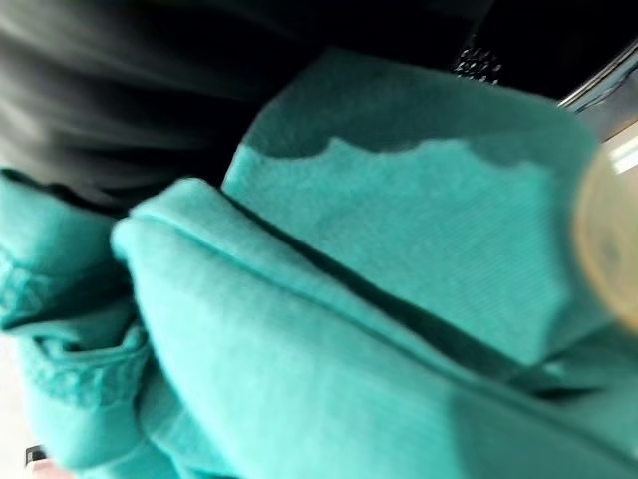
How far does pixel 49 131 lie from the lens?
6.0cm

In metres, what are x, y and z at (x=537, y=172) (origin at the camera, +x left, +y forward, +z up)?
(-0.046, 0.062, 0.016)

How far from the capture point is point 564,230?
60 millimetres

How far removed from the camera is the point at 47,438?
0.200ft

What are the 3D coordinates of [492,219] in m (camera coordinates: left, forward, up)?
(-0.037, 0.062, 0.007)

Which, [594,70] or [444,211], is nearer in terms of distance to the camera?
[444,211]

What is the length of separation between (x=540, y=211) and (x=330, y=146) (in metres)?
0.043

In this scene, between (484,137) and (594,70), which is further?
(594,70)

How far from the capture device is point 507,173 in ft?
0.206

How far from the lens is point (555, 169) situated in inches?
2.45

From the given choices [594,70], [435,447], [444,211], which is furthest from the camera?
[594,70]

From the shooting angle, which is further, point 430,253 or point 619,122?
point 619,122

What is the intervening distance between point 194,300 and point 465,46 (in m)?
0.081

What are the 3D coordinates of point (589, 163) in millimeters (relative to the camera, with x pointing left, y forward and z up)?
(-58, 64, 19)

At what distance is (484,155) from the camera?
0.213 ft

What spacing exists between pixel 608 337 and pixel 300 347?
0.172ft

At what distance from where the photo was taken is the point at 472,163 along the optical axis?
0.065 m

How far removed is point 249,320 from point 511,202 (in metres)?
0.055

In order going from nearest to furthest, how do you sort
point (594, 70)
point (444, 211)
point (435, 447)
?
point (435, 447) < point (444, 211) < point (594, 70)

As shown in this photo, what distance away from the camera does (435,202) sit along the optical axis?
64 millimetres

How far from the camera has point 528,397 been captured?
0.154ft

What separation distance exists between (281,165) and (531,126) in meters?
0.053

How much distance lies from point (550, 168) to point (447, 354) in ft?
0.140
